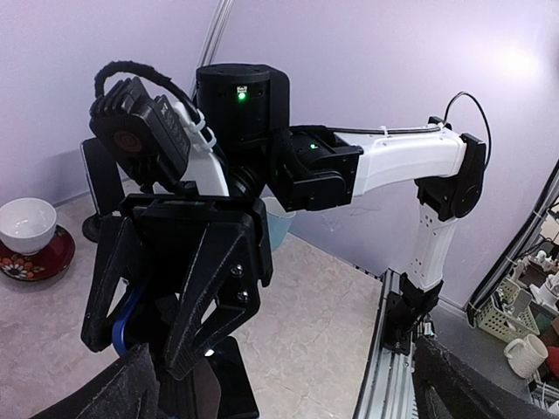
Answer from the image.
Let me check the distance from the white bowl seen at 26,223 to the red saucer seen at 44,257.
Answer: 77 mm.
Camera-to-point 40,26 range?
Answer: 348 mm.
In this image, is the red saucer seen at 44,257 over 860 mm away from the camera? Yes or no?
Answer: No.
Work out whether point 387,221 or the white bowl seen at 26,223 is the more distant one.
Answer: Point 387,221.
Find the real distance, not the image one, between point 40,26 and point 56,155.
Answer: 273 mm.
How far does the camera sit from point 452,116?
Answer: 648 mm.
